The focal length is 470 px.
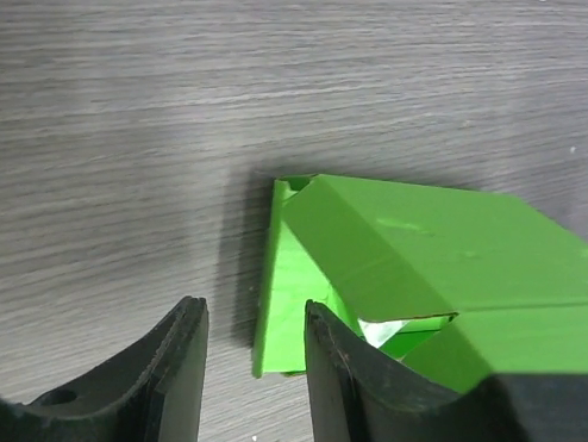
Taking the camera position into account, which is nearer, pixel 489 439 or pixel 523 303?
pixel 489 439

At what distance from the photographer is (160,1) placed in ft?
0.53

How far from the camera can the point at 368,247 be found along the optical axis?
0.15m

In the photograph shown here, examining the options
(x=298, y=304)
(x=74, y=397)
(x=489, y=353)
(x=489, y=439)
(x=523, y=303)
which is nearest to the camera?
(x=489, y=439)

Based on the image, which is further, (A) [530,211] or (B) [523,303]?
(A) [530,211]

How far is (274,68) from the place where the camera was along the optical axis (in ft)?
0.62

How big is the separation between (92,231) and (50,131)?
0.122 feet

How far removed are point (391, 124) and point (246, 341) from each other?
12.0cm

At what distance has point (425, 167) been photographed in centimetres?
23.9

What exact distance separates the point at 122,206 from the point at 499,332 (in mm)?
131

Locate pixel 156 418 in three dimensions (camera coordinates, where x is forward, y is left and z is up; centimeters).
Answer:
(7.8, 2.4, -3.4)

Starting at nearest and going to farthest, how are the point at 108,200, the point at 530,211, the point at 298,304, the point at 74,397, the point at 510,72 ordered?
the point at 74,397, the point at 108,200, the point at 298,304, the point at 530,211, the point at 510,72

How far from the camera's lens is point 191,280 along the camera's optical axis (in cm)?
18.9

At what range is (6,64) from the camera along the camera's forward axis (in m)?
0.14

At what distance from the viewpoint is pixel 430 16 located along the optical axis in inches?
8.71

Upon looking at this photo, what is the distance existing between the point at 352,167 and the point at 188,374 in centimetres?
13.4

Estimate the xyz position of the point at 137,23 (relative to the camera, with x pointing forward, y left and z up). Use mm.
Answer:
(161, 54, 68)

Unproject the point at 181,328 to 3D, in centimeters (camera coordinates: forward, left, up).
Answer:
(10.9, 2.7, -2.6)

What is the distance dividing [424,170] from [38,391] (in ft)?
0.65

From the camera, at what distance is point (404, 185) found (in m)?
0.21

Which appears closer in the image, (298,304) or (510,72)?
(298,304)

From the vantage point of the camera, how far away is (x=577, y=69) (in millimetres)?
280

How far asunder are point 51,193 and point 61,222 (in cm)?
1.1
